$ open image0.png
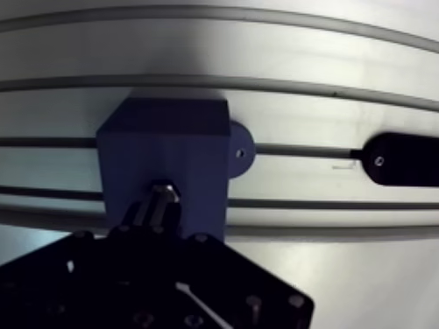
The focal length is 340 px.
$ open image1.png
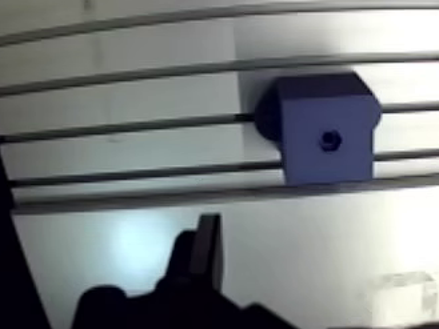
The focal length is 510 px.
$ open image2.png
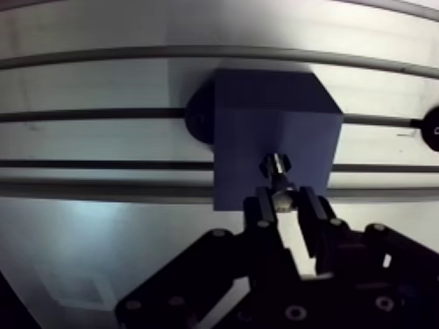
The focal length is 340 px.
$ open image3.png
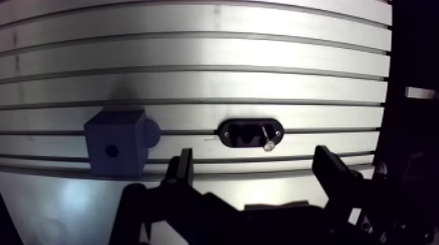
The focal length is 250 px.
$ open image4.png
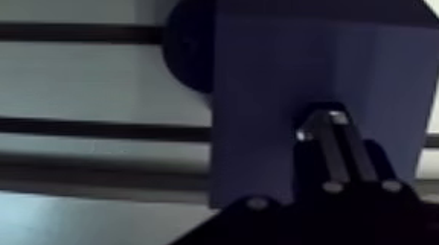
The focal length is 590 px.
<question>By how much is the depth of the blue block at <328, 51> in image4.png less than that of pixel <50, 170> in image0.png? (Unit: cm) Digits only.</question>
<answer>8.4</answer>
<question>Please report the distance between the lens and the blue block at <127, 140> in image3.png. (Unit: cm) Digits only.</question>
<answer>31.3</answer>
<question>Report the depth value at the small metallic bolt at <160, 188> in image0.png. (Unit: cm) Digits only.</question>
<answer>18.3</answer>
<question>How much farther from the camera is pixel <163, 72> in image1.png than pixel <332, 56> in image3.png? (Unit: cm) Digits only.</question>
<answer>10.1</answer>
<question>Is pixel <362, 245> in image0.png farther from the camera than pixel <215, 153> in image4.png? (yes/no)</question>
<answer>yes</answer>
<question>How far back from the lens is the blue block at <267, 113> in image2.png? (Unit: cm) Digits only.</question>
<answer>18.3</answer>
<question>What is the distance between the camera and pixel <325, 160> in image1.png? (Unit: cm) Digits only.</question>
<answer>41.3</answer>
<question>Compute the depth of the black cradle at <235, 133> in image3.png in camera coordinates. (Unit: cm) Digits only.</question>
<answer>38.1</answer>
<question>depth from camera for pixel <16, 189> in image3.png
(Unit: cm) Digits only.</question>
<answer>39.2</answer>
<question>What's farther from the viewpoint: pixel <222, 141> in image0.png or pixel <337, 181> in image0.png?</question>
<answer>pixel <337, 181> in image0.png</answer>
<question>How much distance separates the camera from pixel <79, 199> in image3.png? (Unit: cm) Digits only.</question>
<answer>40.6</answer>
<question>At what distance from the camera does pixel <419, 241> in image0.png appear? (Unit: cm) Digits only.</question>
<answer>29.0</answer>
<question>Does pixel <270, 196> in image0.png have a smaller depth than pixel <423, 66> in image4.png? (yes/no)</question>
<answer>no</answer>
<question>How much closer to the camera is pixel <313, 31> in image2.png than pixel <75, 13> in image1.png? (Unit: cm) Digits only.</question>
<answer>21.7</answer>
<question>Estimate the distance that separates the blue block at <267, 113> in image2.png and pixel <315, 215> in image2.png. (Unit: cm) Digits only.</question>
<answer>6.6</answer>
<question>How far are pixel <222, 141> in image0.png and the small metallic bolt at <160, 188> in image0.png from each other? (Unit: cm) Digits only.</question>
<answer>4.3</answer>
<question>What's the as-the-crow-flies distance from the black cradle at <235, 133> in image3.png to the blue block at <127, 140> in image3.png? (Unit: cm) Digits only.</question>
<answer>16.1</answer>
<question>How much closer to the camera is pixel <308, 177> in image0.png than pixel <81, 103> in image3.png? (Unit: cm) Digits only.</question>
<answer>10.0</answer>
